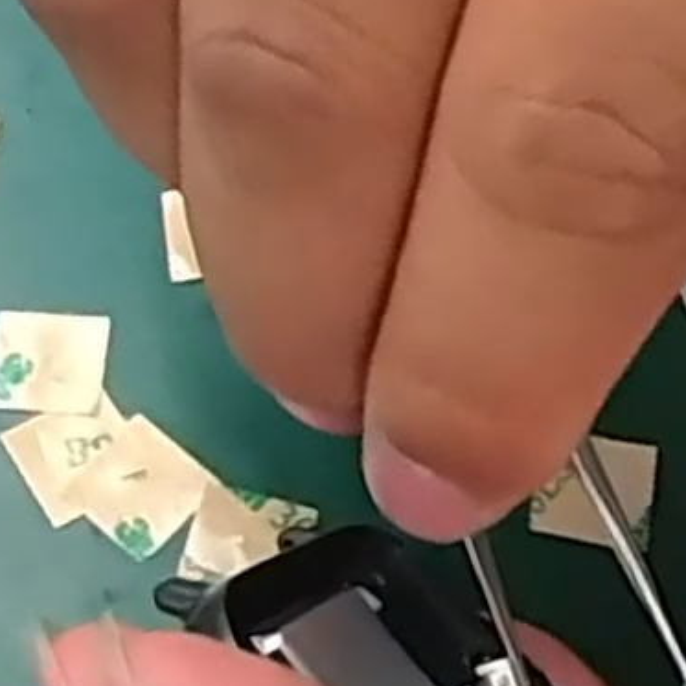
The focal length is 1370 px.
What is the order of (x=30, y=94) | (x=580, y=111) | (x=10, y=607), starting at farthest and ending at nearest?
(x=30, y=94), (x=10, y=607), (x=580, y=111)

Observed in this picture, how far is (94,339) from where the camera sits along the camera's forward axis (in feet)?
0.603

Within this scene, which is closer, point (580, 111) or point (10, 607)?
point (580, 111)

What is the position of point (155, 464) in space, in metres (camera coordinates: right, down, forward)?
(-0.024, 0.016, 0.176)

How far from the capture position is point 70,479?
174 mm

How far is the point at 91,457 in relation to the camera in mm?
176

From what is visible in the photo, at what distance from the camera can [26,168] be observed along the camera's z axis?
0.652ft

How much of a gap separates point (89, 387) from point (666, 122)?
0.349 feet

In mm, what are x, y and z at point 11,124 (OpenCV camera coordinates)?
(-49, -32, 202)

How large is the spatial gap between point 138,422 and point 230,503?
0.055 feet

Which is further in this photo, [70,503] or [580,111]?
[70,503]

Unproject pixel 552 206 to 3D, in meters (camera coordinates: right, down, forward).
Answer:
(0.014, -0.009, 0.095)

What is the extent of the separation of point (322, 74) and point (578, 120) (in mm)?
19

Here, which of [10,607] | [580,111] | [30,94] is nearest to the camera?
[580,111]

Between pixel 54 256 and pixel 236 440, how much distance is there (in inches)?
1.50

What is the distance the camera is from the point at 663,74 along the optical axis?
0.297ft

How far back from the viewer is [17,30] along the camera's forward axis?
208mm

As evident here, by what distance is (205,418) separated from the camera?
7.11 inches

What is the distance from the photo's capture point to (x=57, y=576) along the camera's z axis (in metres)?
0.168

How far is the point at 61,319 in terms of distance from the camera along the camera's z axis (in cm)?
18.5
